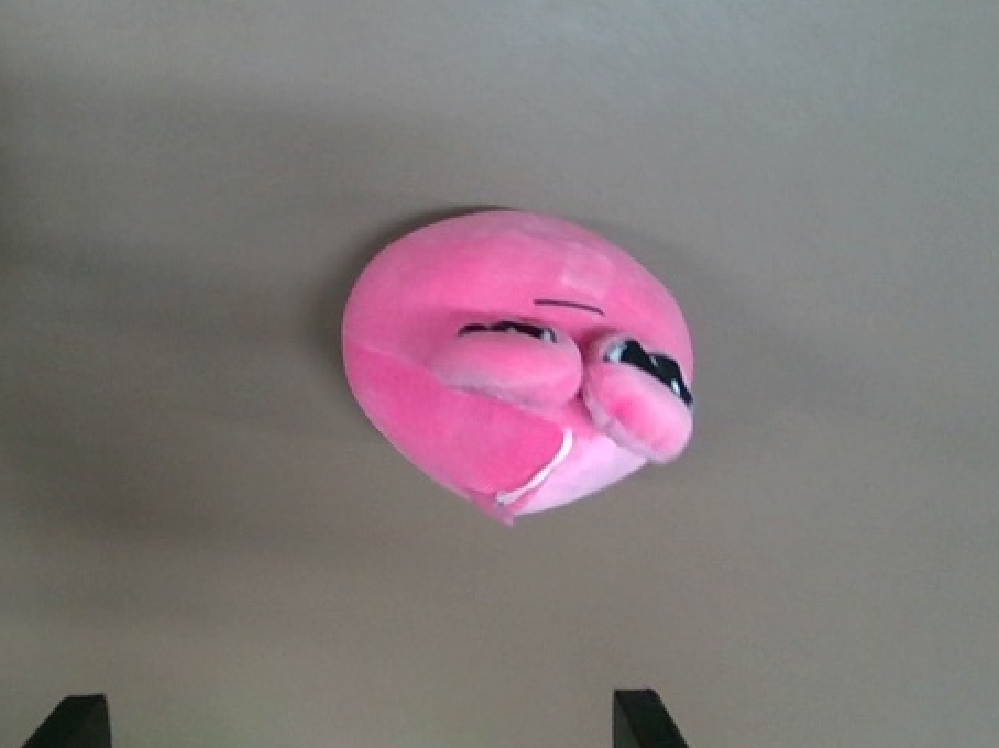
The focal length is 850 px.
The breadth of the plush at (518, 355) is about 171 mm.
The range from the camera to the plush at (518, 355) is 338 mm.
